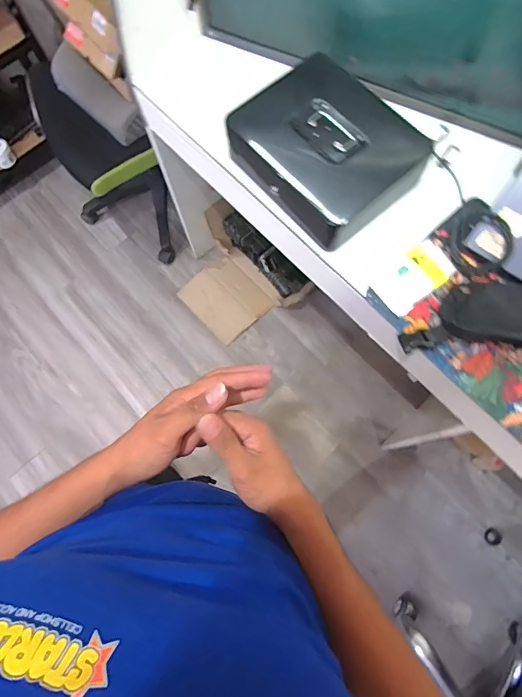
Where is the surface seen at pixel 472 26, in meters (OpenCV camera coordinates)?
(0.338, -0.515, 0.651)

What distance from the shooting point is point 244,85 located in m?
0.920

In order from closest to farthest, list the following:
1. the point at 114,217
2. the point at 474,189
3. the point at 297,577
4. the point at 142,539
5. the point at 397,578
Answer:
the point at 142,539 < the point at 297,577 < the point at 474,189 < the point at 397,578 < the point at 114,217

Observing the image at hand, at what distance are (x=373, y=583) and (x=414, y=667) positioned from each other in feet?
3.337

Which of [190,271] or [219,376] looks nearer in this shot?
[219,376]

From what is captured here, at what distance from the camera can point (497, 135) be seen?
77.7 cm

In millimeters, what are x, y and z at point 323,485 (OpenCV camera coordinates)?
(204, 447, 1330)

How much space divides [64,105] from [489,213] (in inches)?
47.80

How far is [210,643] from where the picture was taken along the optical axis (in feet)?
0.701

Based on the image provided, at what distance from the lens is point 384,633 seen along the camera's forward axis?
1.147ft

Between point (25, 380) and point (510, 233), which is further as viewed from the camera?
point (25, 380)

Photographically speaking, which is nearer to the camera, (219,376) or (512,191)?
(219,376)

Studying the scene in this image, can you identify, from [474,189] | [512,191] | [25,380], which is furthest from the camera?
[25,380]

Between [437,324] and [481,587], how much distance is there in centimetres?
101.7

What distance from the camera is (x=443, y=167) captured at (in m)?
0.743

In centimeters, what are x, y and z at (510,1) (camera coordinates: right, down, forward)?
(36.7, -50.9, 59.8)

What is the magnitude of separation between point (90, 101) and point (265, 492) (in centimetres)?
125.2

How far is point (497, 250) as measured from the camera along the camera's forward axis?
2.176 feet

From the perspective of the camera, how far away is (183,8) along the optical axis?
2.551 feet

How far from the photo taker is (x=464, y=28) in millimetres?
659

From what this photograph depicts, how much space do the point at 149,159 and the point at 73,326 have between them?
657mm

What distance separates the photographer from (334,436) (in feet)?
4.514

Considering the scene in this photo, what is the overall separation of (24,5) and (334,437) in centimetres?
166.4
